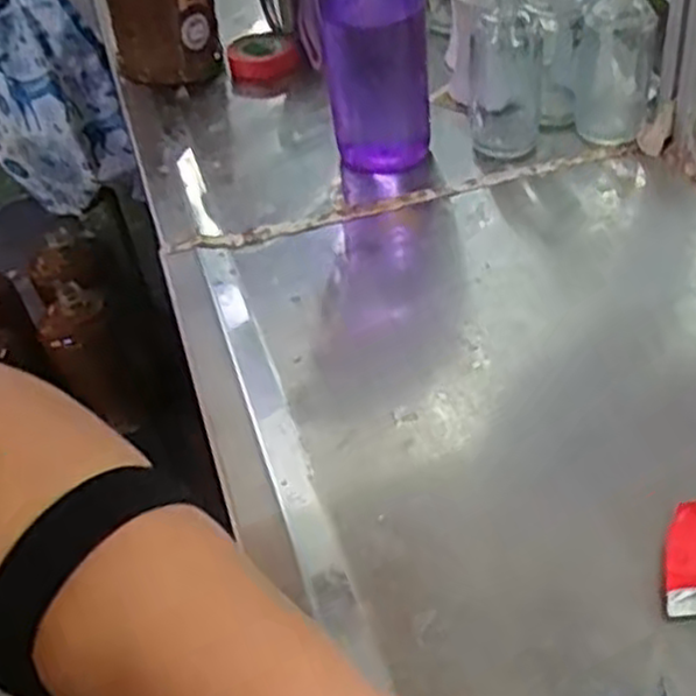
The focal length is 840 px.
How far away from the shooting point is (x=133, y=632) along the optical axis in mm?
250

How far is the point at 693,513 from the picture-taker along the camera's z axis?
1.229 ft

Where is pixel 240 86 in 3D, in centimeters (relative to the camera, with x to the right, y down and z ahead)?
(-8.9, -22.5, 76.7)

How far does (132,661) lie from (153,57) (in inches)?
24.07

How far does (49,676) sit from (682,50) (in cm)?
54.4

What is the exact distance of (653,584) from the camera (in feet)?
1.161

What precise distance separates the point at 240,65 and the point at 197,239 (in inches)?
9.71

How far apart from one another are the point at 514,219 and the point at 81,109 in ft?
1.760

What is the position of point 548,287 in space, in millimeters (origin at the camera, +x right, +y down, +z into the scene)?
(181, -54, 746)

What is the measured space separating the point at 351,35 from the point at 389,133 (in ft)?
0.315

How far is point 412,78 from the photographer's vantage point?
2.002 ft

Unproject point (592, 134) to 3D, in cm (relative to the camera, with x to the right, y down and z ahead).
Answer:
(19.4, -16.8, 65.6)

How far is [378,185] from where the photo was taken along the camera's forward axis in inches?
24.83

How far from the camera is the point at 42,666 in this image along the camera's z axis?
10.33 inches

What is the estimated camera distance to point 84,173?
39.84 inches

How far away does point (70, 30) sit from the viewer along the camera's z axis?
0.918 m

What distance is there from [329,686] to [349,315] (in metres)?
0.462

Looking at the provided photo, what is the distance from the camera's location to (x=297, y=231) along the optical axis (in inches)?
23.51
